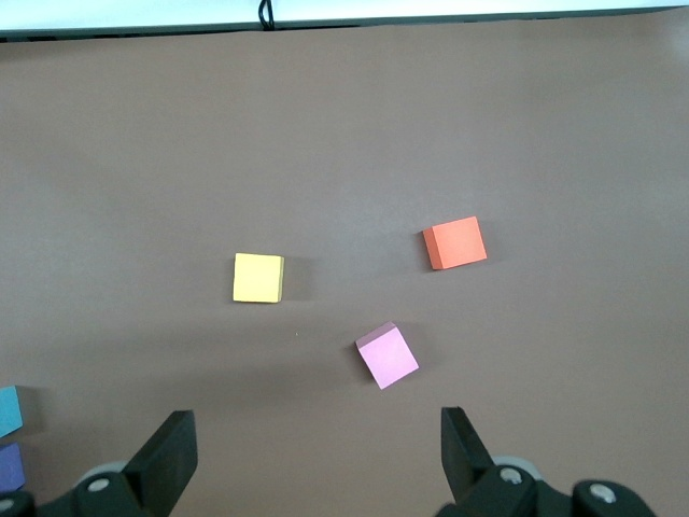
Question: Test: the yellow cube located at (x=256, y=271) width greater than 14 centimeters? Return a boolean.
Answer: false

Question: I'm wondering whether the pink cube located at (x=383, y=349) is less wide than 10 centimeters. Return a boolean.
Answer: true

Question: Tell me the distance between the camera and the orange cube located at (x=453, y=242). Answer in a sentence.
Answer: The orange cube located at (x=453, y=242) appears at a camera distance of 55.5 centimeters.

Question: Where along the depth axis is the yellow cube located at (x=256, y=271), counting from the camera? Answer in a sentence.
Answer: Looking through the camera, the yellow cube located at (x=256, y=271) is about 54.5 centimeters away.

